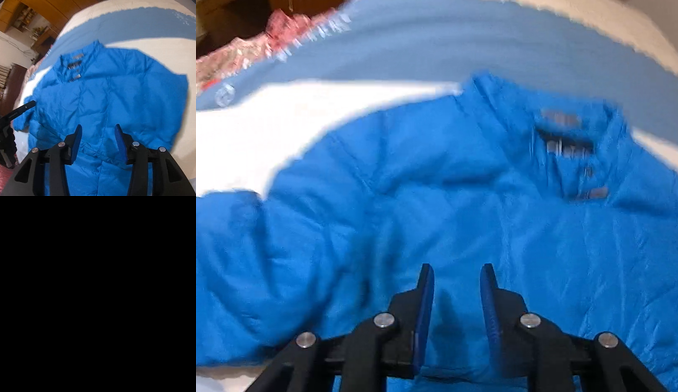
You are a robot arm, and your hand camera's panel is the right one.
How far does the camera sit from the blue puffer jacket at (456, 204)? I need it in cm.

~17.4 cm

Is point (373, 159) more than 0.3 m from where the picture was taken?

No

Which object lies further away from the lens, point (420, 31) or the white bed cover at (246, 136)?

Point (420, 31)

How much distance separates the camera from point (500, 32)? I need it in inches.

~12.0 in

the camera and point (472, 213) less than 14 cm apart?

No

